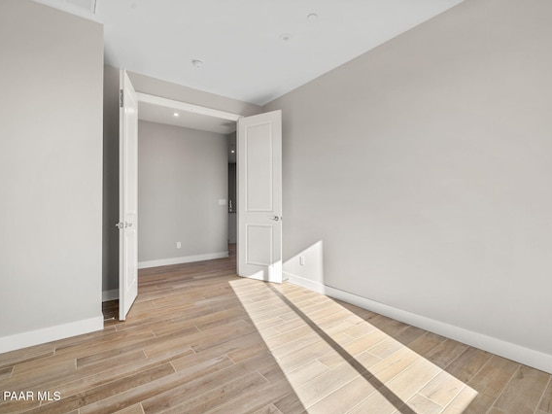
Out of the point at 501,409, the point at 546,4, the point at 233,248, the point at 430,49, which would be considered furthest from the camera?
the point at 233,248

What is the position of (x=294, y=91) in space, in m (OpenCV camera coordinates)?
(0.27, -1.67, 3.87)

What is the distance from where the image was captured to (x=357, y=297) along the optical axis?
302 centimetres

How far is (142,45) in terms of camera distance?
9.25ft

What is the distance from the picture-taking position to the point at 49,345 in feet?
7.07

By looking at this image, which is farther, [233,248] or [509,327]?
[233,248]

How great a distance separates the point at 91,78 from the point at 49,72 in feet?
0.99

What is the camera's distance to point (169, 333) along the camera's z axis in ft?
7.66

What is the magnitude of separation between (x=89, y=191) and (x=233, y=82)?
2302 millimetres

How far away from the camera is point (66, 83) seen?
2.32 m

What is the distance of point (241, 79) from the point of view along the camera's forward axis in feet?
11.7

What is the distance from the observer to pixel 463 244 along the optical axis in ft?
7.25

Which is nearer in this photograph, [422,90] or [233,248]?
[422,90]

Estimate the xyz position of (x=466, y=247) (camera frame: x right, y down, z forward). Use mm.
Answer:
(1564, 331, 2185)

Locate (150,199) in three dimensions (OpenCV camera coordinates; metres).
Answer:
(-2.33, -0.13, 4.92)

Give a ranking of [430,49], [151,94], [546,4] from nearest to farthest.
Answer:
1. [546,4]
2. [430,49]
3. [151,94]

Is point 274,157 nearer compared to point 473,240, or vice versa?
point 473,240

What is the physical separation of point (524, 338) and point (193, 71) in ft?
13.6

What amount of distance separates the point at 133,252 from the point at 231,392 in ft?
6.73

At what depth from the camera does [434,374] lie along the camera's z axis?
5.80 feet

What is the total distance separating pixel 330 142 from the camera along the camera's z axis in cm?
335

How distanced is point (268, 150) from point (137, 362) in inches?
115

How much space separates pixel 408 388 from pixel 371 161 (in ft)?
6.72
